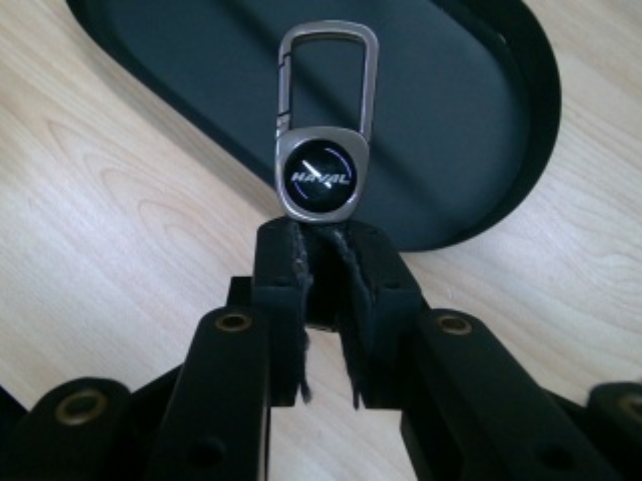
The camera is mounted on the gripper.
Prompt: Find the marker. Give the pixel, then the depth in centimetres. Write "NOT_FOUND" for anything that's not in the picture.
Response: NOT_FOUND

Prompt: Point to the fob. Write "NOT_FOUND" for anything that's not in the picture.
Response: x=326, y=151

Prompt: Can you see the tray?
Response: yes

